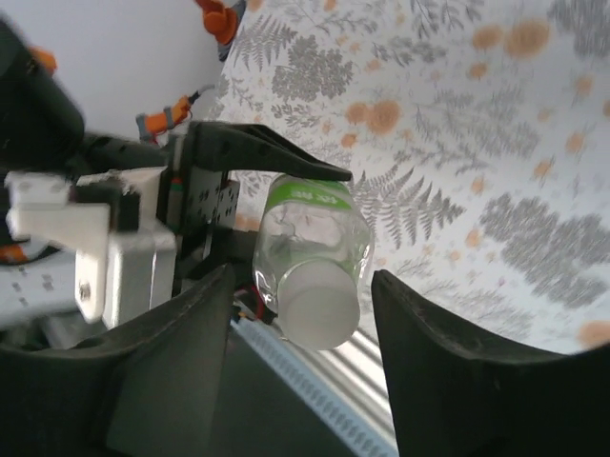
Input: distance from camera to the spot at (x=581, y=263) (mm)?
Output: 348 millimetres.
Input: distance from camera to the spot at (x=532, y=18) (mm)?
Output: 395 millimetres.
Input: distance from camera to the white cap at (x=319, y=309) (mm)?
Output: 140 millimetres.
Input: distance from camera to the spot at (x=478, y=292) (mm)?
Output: 399 millimetres.
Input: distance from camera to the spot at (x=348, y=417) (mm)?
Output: 475 millimetres.
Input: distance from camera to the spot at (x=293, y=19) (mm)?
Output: 607 millimetres.
